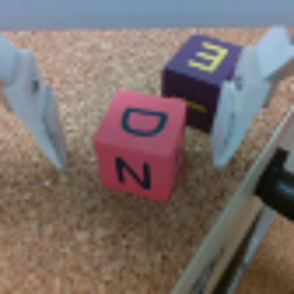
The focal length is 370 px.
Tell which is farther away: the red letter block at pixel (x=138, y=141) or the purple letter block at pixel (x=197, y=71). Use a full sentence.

From the camera's viewpoint, the farther of the red letter block at pixel (x=138, y=141) and the purple letter block at pixel (x=197, y=71) is the purple letter block.

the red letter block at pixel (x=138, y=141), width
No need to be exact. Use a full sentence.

The width of the red letter block at pixel (x=138, y=141) is 4 cm.

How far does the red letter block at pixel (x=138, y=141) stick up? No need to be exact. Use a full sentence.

The red letter block at pixel (x=138, y=141) rises 4 cm from the work surface.

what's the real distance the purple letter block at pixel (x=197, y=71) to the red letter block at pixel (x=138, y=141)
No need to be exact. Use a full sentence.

The straight-line distance between the purple letter block at pixel (x=197, y=71) and the red letter block at pixel (x=138, y=141) is 5 cm.

